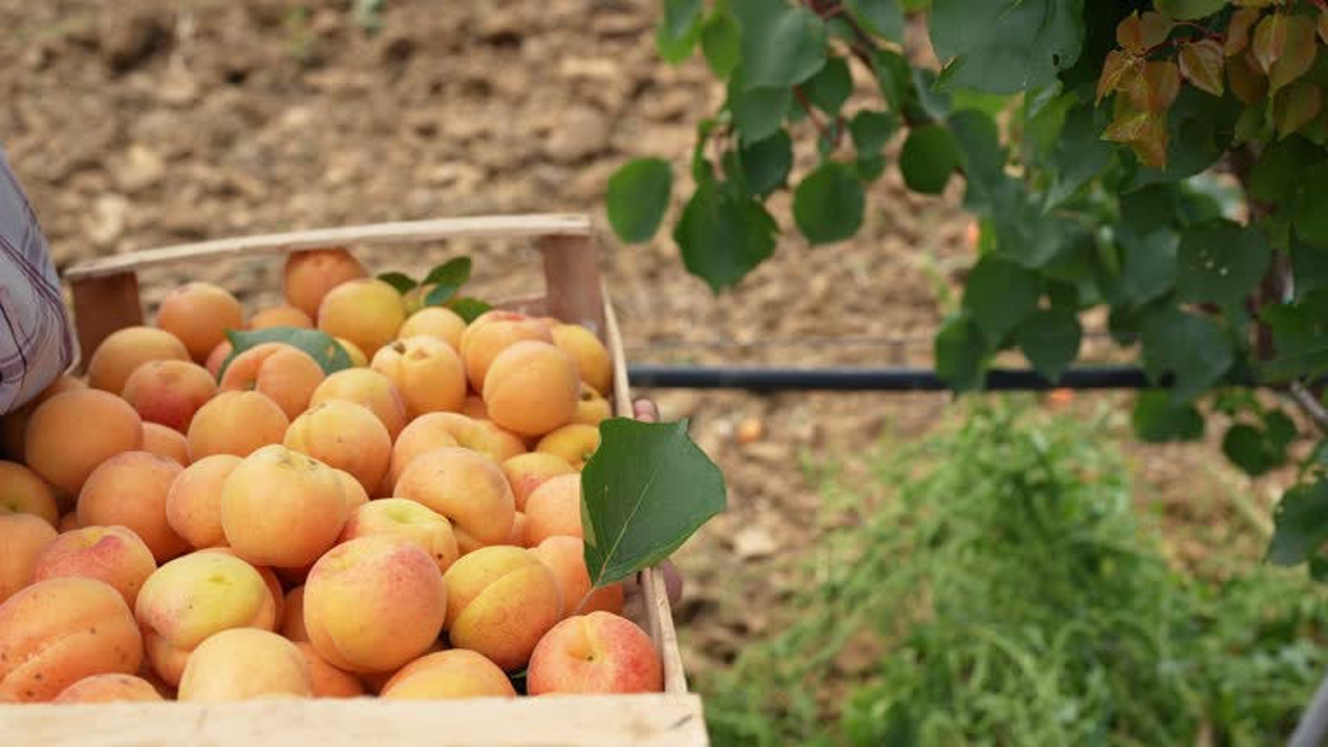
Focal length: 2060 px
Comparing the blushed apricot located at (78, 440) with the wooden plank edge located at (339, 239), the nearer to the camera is the blushed apricot.
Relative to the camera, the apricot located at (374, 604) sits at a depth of 75 cm.
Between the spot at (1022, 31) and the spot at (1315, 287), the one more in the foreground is the spot at (1022, 31).
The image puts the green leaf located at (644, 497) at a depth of 79 cm.
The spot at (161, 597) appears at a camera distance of 77 cm.
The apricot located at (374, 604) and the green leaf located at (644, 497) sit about 11 cm from each other.
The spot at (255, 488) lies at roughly 79 cm from the camera.
